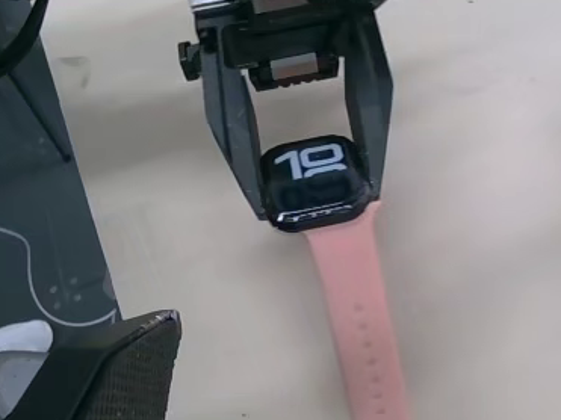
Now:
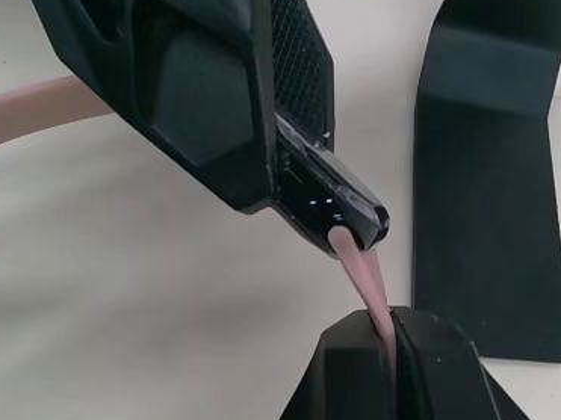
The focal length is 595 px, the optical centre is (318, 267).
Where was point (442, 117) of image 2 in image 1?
out of view
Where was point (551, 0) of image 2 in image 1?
out of view
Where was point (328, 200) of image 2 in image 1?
moved
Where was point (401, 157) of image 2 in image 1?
out of view
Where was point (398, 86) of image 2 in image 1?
out of view
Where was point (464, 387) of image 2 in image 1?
on the gripper
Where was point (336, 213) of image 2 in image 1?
moved
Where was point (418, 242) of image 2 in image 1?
out of view
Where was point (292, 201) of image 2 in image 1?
moved
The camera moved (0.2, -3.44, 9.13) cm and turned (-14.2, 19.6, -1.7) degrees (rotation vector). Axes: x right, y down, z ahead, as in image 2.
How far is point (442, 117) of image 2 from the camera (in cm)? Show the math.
Same point in image 1: out of view, so can't triangulate
Depth ≈ 21.4 cm
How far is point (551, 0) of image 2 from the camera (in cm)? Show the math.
Same point in image 1: out of view, so can't triangulate
Depth ≈ 20.3 cm
